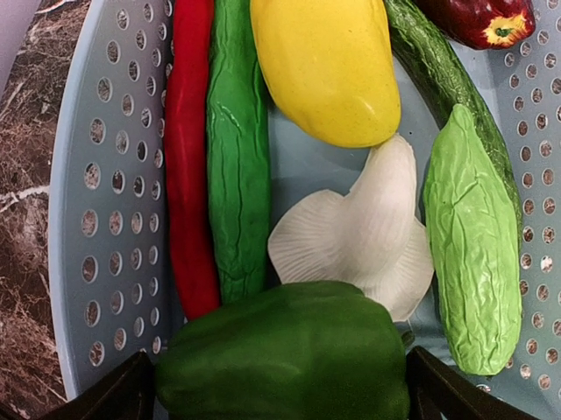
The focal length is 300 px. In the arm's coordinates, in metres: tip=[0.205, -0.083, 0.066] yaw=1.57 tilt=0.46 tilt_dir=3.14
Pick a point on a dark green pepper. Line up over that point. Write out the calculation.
Dark green pepper: pixel (285, 351)
Going straight down, the gripper lands at: (280, 370)
Gap right in the image ≈ 0.002 m
Gap up in the image ≈ 0.015 m
Image right, in the arm's axes = (cos(yaw), sin(yaw)) = (cos(1.57), sin(1.57)) = (0.001, 1.000)
Image up, in the arm's axes = (-sin(yaw), cos(yaw)) = (-1.000, 0.001)
Move = gap right × image right + gap up × image up = 0.002 × (0.001, 1.000) + 0.015 × (-1.000, 0.001) = (-0.015, 0.002) m
New position = tip + move = (0.205, -0.083) + (-0.015, 0.002) = (0.190, -0.081) m
Length of the move = √((-0.015)² + 0.002²) = 0.015 m
Lined up before moving (within 0.02 m)? 0.015 < 0.02, so yes
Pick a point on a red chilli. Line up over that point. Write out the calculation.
Red chilli: pixel (188, 157)
Going straight down, the gripper lands at: (280, 370)
Gap right in the image ≈ -0.038 m
Gap up in the image ≈ 0.080 m
Image right, in the arm's axes = (cos(yaw), sin(yaw)) = (cos(1.57), sin(1.57)) = (0.001, 1.000)
Image up, in the arm's axes = (-sin(yaw), cos(yaw)) = (-1.000, 0.001)
Move = gap right × image right + gap up × image up = -0.038 × (0.001, 1.000) + 0.080 × (-1.000, 0.001) = (-0.080, -0.038) m
New position = tip + move = (0.205, -0.083) + (-0.080, -0.038) = (0.125, -0.121) m
Length of the move = √((-0.080)² + (-0.038)²) = 0.089 m
Lined up before moving (within 0.02 m)? 0.089 ≥ 0.02, so no
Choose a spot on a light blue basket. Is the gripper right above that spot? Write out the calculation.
Light blue basket: pixel (106, 193)
Going straight down, the gripper lands at: (280, 370)
Gap right in the image ≈ -0.057 m
Gap up in the image ≈ 0.061 m
Image right, in the arm's axes = (cos(yaw), sin(yaw)) = (cos(1.57), sin(1.57)) = (0.001, 1.000)
Image up, in the arm's axes = (-sin(yaw), cos(yaw)) = (-1.000, 0.001)
Move = gap right × image right + gap up × image up = -0.057 × (0.001, 1.000) + 0.061 × (-1.000, 0.001) = (-0.061, -0.057) m
New position = tip + move = (0.205, -0.083) + (-0.061, -0.057) = (0.144, -0.140) m
Length of the move = √((-0.061)² + (-0.057)²) = 0.083 m
Lined up (within 0.02 m)? 0.083 ≥ 0.02, so no
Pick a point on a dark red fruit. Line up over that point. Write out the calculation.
Dark red fruit: pixel (486, 19)
Going straight down, the gripper lands at: (280, 370)
Gap right in the image ≈ 0.100 m
Gap up in the image ≈ 0.140 m
Image right, in the arm's axes = (cos(yaw), sin(yaw)) = (cos(1.57), sin(1.57)) = (0.001, 1.000)
Image up, in the arm's axes = (-sin(yaw), cos(yaw)) = (-1.000, 0.001)
Move = gap right × image right + gap up × image up = 0.100 × (0.001, 1.000) + 0.140 × (-1.000, 0.001) = (-0.140, 0.100) m
New position = tip + move = (0.205, -0.083) + (-0.140, 0.100) = (0.065, 0.017) m
Length of the move = √((-0.140)² + 0.100²) = 0.172 m
Lined up before moving (within 0.02 m)? 0.172 ≥ 0.02, so no
